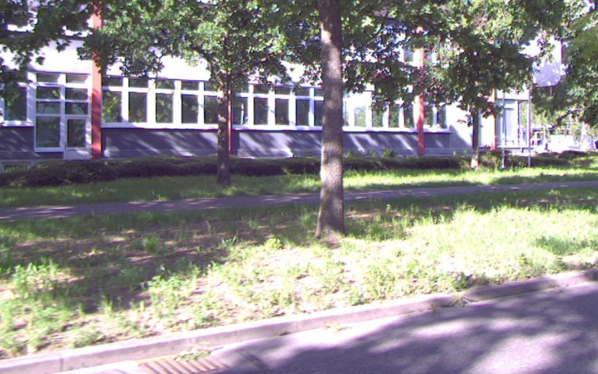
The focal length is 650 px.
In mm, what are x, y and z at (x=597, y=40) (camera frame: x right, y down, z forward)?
(7486, -3567, 16884)

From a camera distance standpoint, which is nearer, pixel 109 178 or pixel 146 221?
pixel 146 221

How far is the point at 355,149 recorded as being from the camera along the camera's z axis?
31288 mm

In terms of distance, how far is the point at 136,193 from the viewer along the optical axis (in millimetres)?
15040

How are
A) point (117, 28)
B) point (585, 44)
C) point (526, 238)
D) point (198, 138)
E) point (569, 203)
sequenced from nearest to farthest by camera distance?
point (526, 238), point (569, 203), point (585, 44), point (117, 28), point (198, 138)

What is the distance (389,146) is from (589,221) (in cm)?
2190

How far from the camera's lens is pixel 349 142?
28.4 meters

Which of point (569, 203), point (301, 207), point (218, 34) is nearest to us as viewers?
point (301, 207)

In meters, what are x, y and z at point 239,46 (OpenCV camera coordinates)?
(-1.82, -4.10, 19.56)

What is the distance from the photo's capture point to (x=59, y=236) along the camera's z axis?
9.06 m

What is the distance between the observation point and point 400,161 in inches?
1090

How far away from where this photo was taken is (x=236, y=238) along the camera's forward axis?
29.6ft

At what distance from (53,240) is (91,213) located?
2592 mm

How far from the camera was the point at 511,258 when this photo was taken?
26.4 ft

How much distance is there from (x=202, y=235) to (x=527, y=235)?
15.3ft

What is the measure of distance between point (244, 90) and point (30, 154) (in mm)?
9849

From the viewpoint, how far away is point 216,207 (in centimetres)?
1239

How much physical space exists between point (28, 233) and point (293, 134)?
2215cm

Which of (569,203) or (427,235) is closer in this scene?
(427,235)

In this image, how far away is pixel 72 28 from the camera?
392 inches

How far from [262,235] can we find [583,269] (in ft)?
13.1

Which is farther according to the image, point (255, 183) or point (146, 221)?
point (255, 183)

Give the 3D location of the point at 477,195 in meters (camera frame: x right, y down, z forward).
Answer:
(4.17, 0.18, 15.84)
